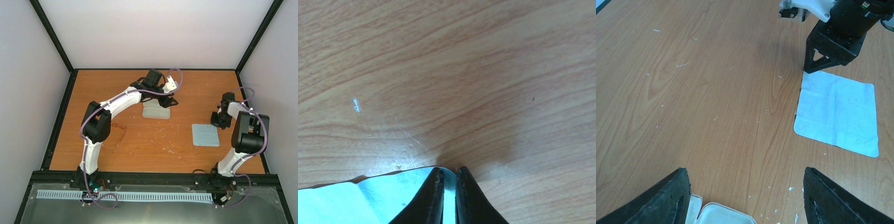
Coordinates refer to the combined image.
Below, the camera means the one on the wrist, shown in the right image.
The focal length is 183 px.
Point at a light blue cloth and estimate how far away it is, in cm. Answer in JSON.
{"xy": [838, 112], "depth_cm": 30.5}
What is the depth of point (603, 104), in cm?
27.6
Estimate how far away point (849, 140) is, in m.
0.282
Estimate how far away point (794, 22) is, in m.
0.405
